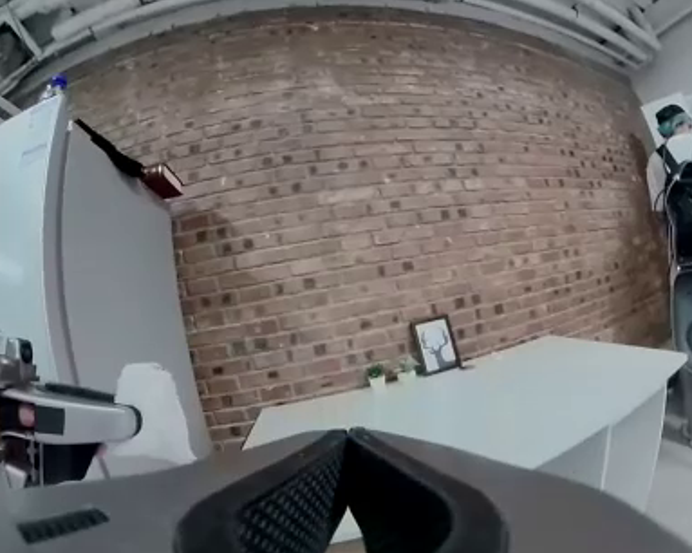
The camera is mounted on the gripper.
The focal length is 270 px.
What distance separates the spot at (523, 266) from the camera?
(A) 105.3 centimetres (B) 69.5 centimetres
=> A
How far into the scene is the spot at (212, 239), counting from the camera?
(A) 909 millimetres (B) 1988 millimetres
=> A
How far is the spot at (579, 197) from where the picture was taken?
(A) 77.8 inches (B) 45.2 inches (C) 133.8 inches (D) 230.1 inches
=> B
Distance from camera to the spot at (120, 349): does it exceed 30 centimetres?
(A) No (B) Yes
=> B
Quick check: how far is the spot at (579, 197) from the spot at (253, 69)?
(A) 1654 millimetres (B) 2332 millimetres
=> A
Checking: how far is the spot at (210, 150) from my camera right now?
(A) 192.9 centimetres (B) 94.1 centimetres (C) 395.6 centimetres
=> B
